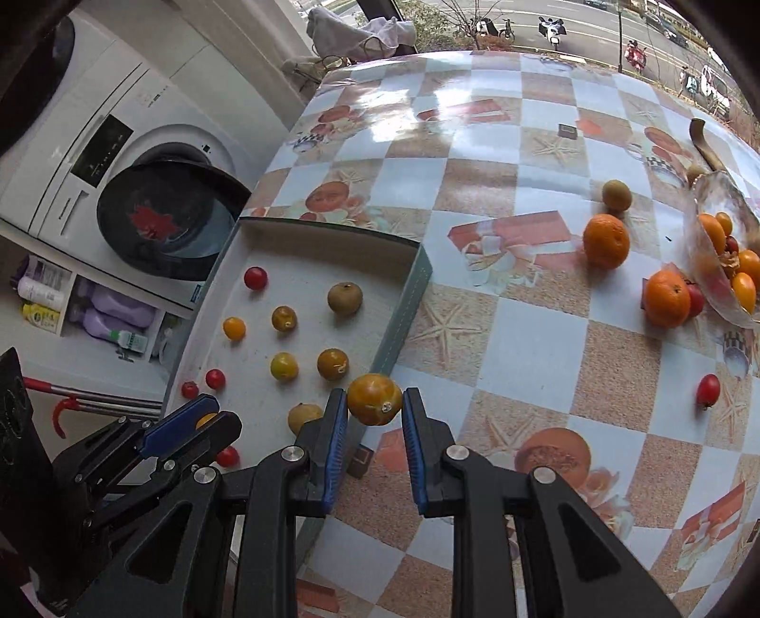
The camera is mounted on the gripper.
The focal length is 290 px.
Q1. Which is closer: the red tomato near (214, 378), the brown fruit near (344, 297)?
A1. brown fruit

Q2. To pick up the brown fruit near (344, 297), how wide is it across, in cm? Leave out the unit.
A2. 2.5

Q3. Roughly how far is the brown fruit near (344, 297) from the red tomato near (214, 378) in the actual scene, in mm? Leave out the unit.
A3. 152

